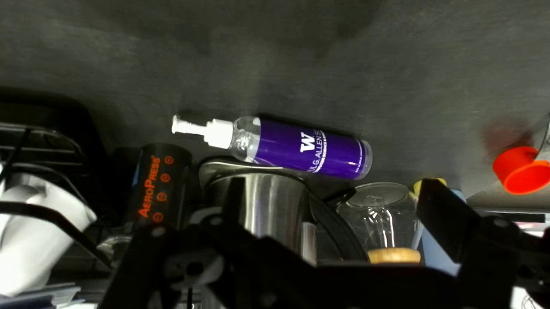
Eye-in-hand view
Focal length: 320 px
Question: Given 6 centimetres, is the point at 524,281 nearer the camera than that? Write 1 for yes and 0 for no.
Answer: 0

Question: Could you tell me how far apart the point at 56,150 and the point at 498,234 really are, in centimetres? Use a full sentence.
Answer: From the point at 56,150 to the point at 498,234 it is 34.2 centimetres.

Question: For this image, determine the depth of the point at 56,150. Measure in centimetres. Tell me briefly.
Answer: The depth of the point at 56,150 is 29.8 centimetres.

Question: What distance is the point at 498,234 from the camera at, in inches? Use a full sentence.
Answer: The distance from the camera to the point at 498,234 is 4.2 inches.

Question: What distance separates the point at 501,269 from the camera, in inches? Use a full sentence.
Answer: From the lens, the point at 501,269 is about 3.3 inches away.

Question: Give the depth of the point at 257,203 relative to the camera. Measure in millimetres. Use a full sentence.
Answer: The distance between the lens and the point at 257,203 is 396 millimetres.

